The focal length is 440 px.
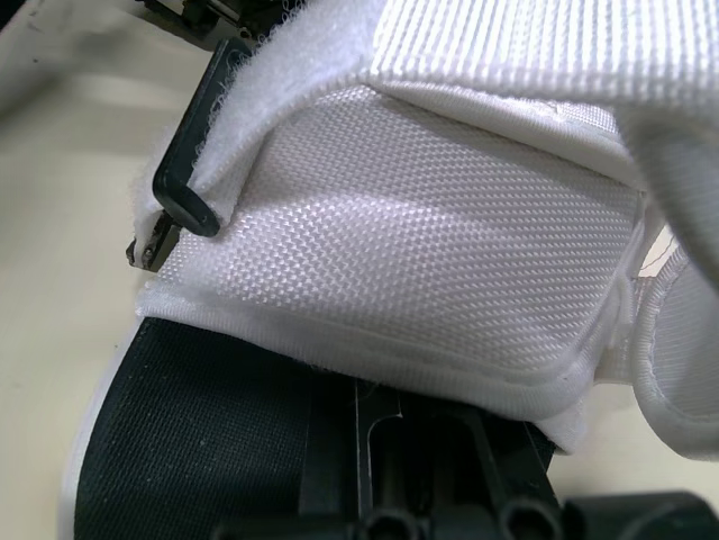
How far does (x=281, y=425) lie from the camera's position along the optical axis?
0.078 m

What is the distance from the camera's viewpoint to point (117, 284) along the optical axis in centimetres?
9.7

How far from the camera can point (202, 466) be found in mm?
76

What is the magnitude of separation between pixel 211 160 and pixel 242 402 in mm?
44

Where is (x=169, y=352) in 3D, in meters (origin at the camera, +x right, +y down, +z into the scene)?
(-0.034, 0.015, 0.078)

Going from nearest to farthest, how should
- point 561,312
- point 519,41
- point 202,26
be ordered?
point 519,41 → point 561,312 → point 202,26

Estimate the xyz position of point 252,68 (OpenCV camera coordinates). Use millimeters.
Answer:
(-16, -30, 65)

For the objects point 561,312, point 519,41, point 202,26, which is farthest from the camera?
point 202,26

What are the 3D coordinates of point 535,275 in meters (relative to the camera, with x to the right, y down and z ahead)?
(0.026, 0.001, 0.066)

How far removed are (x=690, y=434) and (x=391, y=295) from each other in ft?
0.204

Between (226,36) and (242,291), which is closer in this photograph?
(242,291)

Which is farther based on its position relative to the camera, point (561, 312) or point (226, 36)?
point (226, 36)

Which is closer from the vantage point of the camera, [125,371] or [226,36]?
[125,371]

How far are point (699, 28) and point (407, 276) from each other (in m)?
0.040

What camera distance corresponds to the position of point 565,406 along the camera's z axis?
0.069m

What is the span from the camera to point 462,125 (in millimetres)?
67

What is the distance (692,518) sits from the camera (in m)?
0.037

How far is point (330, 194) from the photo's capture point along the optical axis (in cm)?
6.4

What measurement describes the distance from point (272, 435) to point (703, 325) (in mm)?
84

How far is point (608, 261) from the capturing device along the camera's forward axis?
2.89 inches

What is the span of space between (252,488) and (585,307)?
0.210 feet

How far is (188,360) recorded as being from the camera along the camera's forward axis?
7.9 centimetres

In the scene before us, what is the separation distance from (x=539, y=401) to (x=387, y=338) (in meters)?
0.026
